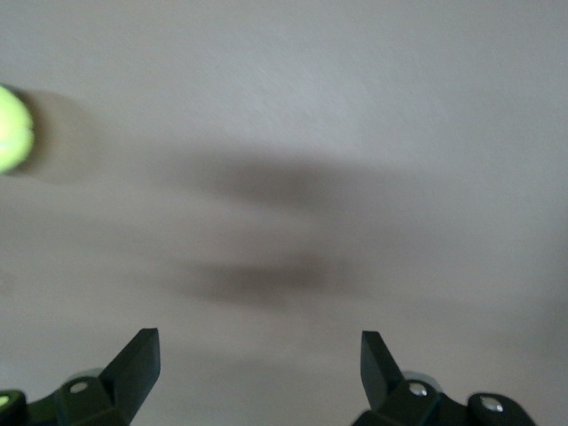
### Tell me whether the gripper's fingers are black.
Yes, they're black.

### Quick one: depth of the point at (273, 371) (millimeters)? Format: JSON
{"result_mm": 297}

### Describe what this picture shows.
A bright yellow-green ball, partly cut off at the left edge, sits on a plain grey surface with blurry shadows, while two black gripper fingers reach in from the bottom.

